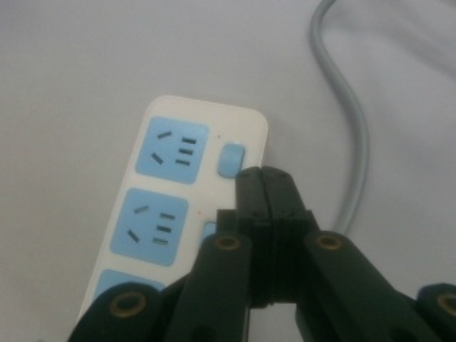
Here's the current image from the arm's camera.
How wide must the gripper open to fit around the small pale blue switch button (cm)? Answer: 1.2 centimeters.
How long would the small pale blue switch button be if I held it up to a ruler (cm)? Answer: 1.8 centimeters.
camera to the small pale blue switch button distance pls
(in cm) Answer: 16.3 centimeters.
